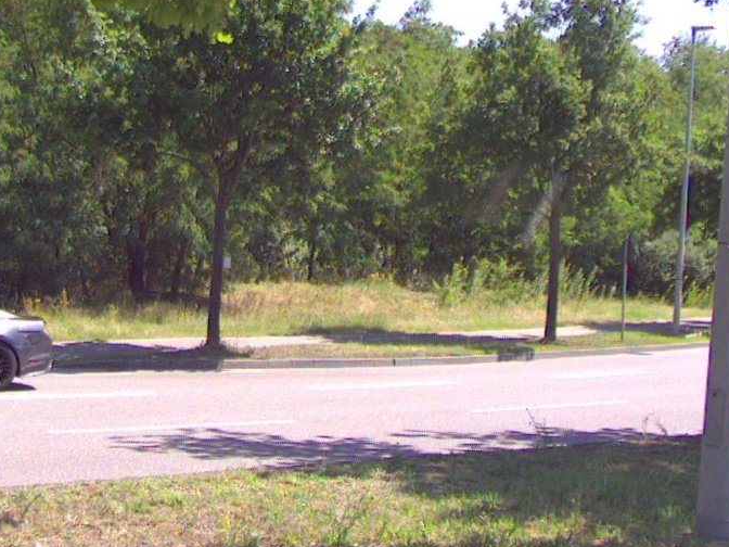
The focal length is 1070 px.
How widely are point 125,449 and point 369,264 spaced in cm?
3492

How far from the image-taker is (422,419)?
12.0 metres

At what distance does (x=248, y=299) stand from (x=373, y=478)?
26.0 m

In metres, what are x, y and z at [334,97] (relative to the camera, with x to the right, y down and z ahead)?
(-0.62, -3.22, 20.69)

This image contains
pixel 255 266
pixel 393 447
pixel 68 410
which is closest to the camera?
pixel 393 447

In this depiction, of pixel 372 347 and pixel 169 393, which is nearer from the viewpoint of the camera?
pixel 169 393

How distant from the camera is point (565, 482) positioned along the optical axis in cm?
749

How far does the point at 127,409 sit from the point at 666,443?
5.48 m

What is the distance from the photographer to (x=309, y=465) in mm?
7674

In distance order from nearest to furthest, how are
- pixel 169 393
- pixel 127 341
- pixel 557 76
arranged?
pixel 169 393, pixel 127 341, pixel 557 76

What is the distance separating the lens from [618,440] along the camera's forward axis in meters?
10.0

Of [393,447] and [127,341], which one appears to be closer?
[393,447]

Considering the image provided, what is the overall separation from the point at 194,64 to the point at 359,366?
6311 millimetres

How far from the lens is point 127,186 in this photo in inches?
1207

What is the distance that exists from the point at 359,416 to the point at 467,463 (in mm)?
4153

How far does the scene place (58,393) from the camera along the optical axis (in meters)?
13.2

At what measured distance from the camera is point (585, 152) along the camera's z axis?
90.5 ft

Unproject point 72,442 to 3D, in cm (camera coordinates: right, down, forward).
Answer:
(-254, 143, 905)

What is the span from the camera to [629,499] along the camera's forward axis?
7353mm

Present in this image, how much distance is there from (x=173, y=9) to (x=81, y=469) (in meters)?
4.58

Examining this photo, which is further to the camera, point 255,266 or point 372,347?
point 255,266

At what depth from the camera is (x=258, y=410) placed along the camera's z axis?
477 inches

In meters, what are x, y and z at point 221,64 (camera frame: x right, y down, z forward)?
(-2.71, -3.79, 20.15)
